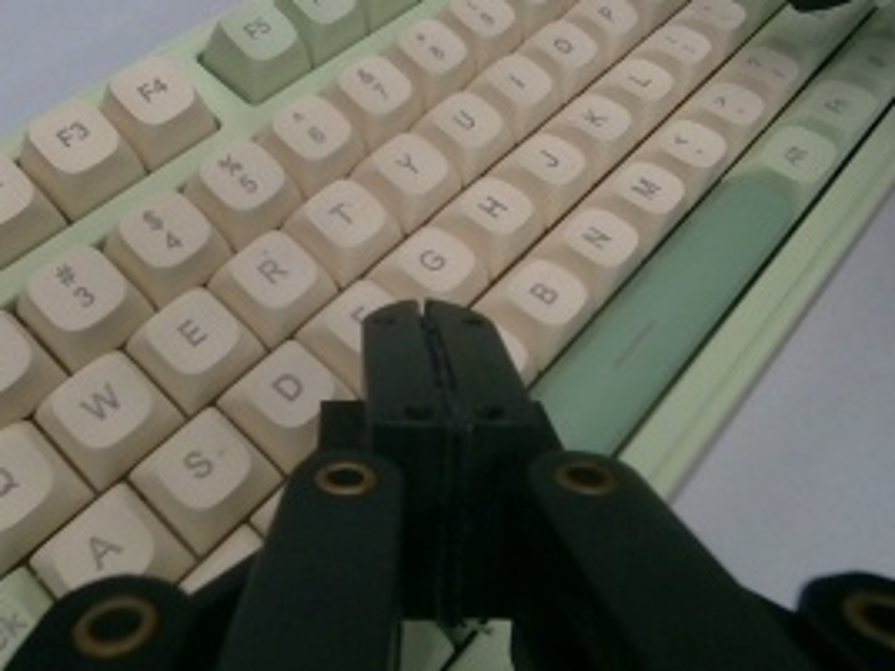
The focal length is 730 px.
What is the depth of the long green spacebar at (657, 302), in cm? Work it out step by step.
Physical size ≈ 1.7 cm
Opposite edges: (632, 282), (702, 338)
Size in the image = √((702 − 632)² + (338 − 282)²) = 90 px
Distance = focal length × physical size / size in the image = 730 × 1.7 / 90 = 13.8 cm
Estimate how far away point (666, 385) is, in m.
0.132
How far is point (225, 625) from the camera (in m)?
0.065
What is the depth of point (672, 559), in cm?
5.9
